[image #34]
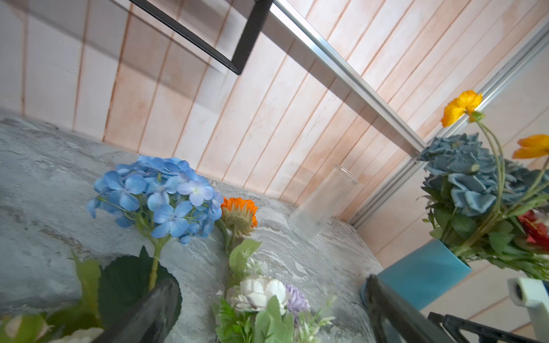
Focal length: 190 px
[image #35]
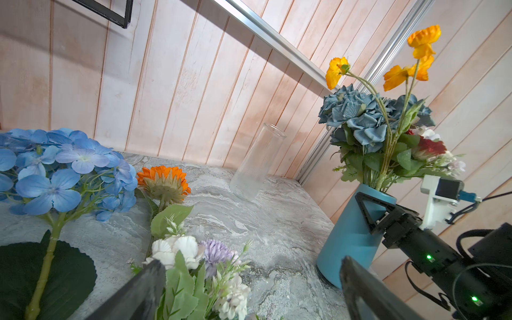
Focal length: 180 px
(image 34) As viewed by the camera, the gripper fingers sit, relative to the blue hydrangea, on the right.
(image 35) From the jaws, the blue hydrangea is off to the left as seen in the photo.
